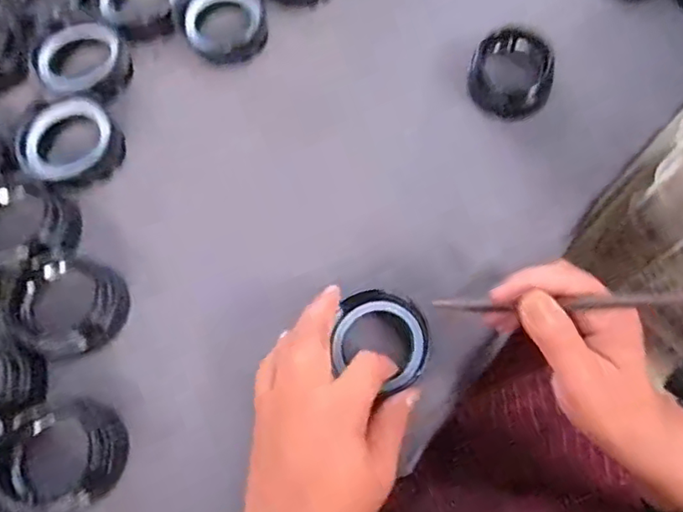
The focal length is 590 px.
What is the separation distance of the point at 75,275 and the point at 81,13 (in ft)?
0.706

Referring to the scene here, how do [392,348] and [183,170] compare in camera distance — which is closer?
[392,348]

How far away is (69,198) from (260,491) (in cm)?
25.4

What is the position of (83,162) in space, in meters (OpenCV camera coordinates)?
(-0.178, -0.067, 0.446)

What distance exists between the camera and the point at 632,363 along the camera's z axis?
0.301 m

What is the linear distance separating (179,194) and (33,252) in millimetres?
104

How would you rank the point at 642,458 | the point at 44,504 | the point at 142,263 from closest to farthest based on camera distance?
the point at 642,458 < the point at 44,504 < the point at 142,263

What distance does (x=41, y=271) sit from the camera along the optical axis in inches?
16.17

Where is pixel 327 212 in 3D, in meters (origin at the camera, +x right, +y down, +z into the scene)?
(-0.009, -0.036, 0.486)

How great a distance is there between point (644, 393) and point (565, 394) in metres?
0.046

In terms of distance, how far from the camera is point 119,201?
463 mm

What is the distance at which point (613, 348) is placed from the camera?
11.86 inches

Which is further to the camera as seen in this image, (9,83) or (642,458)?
(9,83)

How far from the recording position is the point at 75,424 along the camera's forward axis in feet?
1.307

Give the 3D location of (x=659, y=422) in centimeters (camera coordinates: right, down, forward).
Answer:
(17.7, 9.3, 30.4)

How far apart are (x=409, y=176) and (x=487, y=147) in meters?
0.068

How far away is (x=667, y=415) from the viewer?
0.309m

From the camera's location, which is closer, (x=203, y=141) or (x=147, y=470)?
(x=147, y=470)

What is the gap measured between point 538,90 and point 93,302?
35.8 cm

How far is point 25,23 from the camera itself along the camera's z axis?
1.607ft

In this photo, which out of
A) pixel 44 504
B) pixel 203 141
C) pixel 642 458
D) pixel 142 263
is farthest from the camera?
pixel 203 141

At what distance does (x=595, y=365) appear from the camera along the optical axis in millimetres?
300

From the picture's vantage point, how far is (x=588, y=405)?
302 mm
